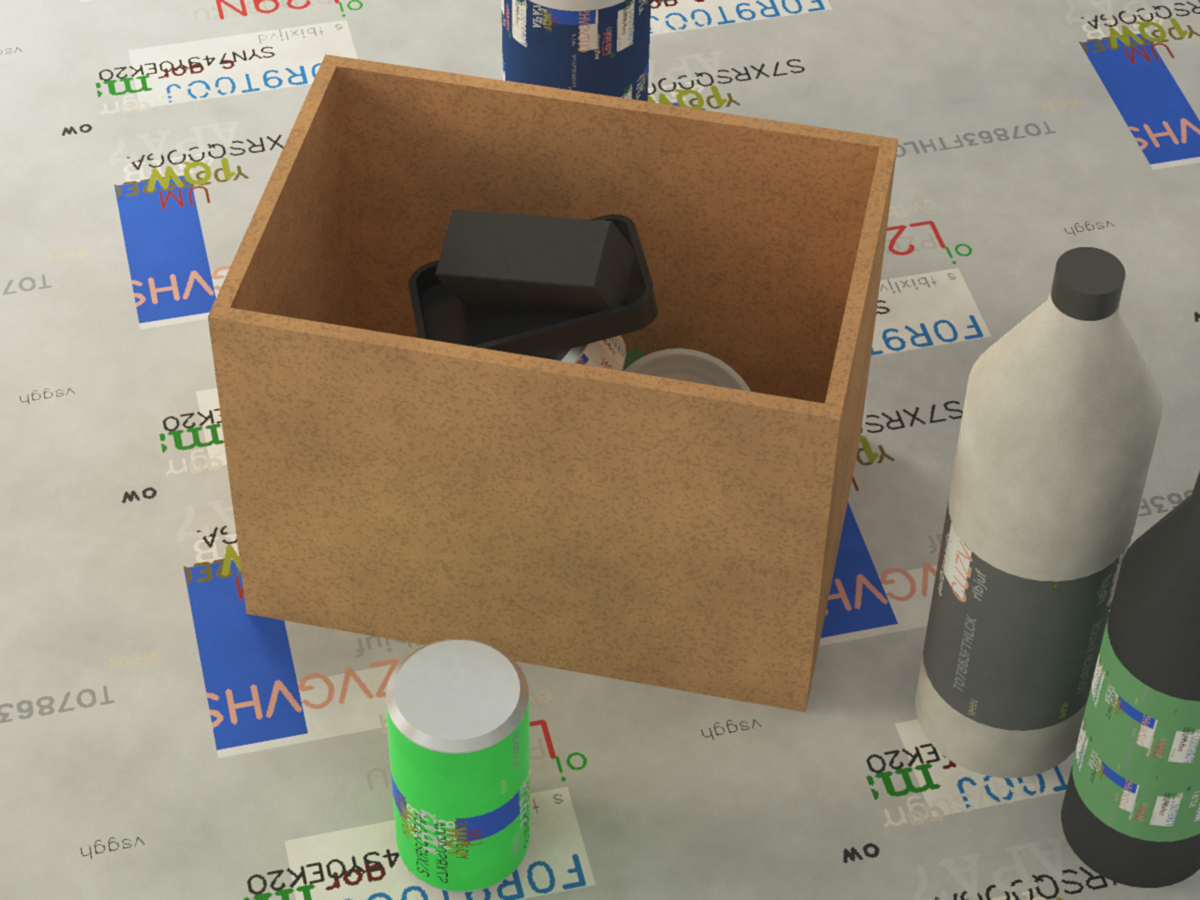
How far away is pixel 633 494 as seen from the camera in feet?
4.18

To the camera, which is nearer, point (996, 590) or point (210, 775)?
point (996, 590)

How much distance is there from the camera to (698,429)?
4.042 feet

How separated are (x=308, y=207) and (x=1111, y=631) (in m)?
0.46

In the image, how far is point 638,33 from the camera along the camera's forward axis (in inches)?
60.94

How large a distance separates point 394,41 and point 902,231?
365 millimetres

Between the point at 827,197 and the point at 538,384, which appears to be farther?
the point at 827,197

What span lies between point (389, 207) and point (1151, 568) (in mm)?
484

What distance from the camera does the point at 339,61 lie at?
137.6 cm

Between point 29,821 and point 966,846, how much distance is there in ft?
1.52

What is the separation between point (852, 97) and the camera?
1704mm

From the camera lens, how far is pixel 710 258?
1416 millimetres

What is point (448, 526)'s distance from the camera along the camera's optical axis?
1321 mm

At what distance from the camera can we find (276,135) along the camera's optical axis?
5.482ft

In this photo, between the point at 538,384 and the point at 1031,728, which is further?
the point at 1031,728

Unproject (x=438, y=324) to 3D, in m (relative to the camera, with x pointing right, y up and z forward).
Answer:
(-0.083, 0.064, 1.362)

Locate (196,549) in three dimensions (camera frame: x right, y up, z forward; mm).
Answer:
(-219, -54, 1438)
